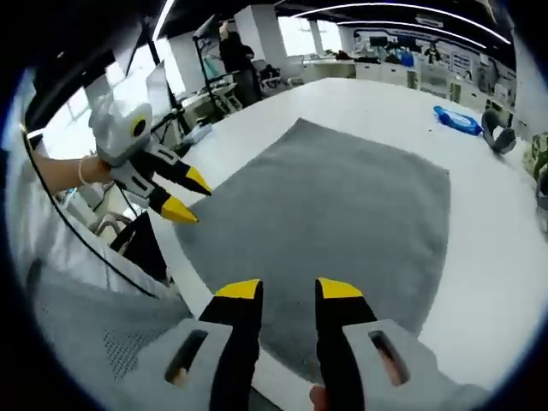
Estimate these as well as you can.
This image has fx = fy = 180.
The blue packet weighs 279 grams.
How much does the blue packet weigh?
279 grams
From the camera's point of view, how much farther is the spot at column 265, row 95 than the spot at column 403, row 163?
I'd say 1.988 m.
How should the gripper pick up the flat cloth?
Pinch an edge or corner and lift gently.
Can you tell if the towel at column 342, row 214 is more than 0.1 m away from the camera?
Yes
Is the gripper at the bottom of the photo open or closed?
Open
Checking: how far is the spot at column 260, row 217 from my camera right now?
I'd say 0.242 m.
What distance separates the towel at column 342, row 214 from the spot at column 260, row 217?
Just about 0.107 m.
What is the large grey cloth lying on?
The grey cloth is lying on a white table.
